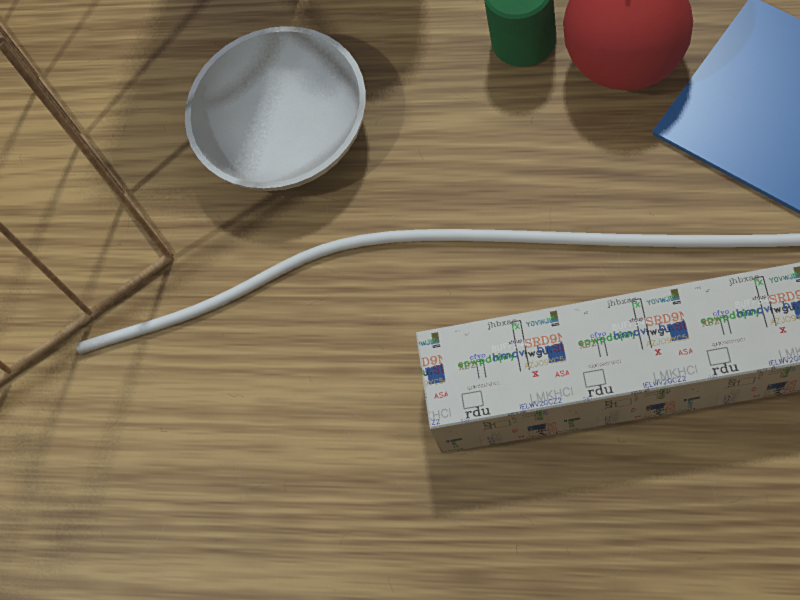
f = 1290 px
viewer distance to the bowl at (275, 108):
67cm
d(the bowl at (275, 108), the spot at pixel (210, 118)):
3cm
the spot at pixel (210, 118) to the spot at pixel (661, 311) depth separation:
11cm
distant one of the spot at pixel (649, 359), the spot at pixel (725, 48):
the spot at pixel (725, 48)
